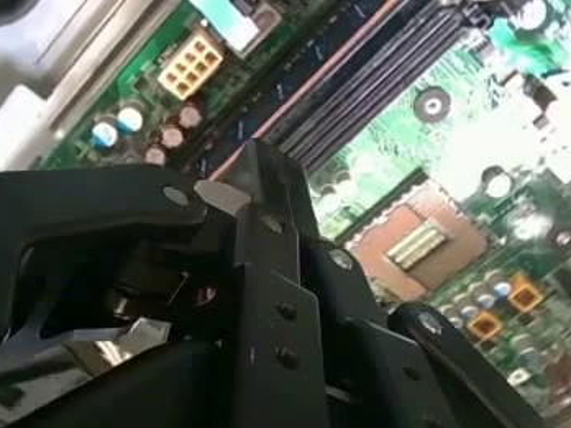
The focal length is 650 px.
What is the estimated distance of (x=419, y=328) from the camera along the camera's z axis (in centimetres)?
11.5

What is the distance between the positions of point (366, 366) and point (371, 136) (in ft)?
0.435

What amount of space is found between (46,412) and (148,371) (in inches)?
0.57

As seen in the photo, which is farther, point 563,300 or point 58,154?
point 563,300

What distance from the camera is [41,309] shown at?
0.092m

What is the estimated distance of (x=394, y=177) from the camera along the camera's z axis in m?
0.224

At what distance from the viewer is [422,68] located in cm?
19.7

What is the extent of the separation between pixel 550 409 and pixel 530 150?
129 mm

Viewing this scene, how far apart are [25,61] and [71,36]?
0.018 metres

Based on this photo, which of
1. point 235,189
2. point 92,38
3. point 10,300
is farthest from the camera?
point 92,38

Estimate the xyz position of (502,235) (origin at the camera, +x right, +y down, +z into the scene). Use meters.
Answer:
(0.078, 0.008, 0.239)

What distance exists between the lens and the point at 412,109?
211 mm

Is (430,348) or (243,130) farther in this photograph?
(243,130)

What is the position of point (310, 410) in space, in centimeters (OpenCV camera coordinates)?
(0.3, 2.3, 7.6)

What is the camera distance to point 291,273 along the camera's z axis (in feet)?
0.355

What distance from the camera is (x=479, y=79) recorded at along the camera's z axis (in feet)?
0.679

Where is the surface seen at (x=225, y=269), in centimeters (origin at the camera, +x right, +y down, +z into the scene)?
(-1.0, 0.9, 10.6)

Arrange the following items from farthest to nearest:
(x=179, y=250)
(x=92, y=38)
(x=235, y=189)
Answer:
(x=92, y=38)
(x=235, y=189)
(x=179, y=250)

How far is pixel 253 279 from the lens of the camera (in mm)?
96

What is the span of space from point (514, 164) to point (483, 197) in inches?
0.60

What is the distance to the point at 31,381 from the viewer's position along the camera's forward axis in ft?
0.910

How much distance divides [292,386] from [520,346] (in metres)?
0.213

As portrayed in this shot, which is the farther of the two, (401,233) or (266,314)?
(401,233)
